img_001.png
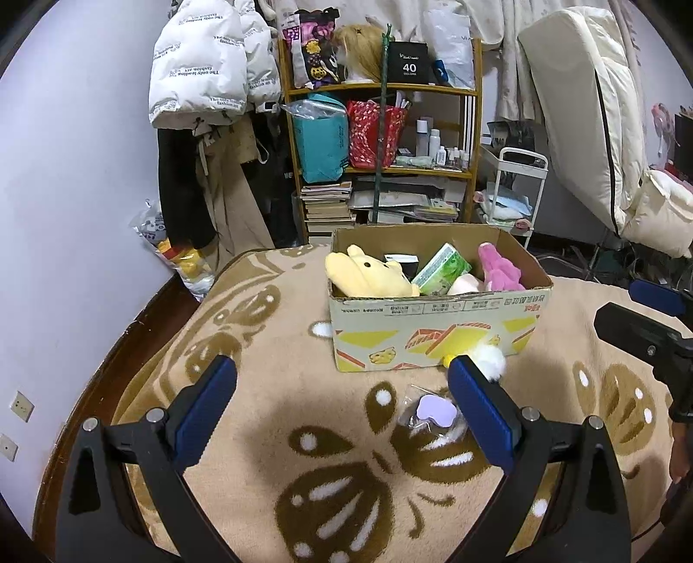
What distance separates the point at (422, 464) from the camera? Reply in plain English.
I'd estimate 0.206 metres.
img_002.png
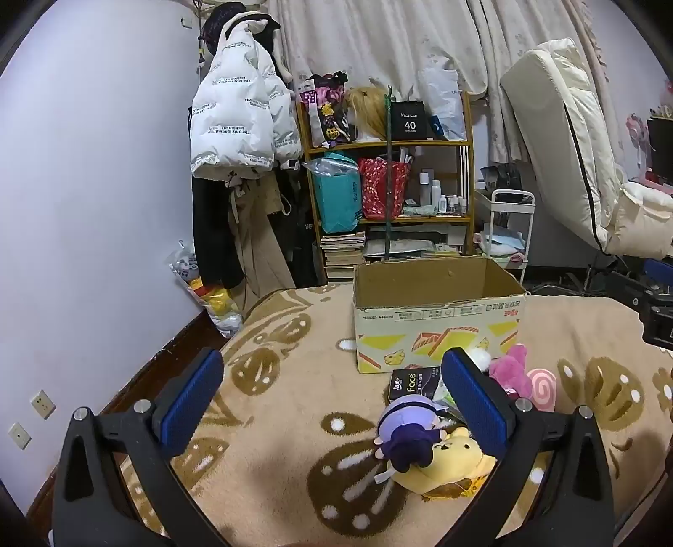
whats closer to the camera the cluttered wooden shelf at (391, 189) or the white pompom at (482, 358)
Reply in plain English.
That would be the white pompom.
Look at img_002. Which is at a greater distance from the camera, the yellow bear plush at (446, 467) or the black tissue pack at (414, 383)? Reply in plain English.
The black tissue pack is the farther one.
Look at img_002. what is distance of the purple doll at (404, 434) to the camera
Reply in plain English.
Roughly 0.204 metres from the viewpoint.
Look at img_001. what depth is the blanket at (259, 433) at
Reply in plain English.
0.238 metres.
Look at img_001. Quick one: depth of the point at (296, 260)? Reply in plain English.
0.493 metres.
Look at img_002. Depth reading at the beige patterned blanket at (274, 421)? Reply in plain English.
It's about 0.293 metres away.
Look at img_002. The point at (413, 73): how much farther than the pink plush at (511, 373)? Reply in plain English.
About 0.604 metres.
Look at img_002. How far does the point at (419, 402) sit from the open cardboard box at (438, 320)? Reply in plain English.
About 0.107 metres, straight-line.
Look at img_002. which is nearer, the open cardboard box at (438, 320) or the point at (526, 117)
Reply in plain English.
The open cardboard box at (438, 320) is nearer.
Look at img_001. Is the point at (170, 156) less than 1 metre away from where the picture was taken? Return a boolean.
True
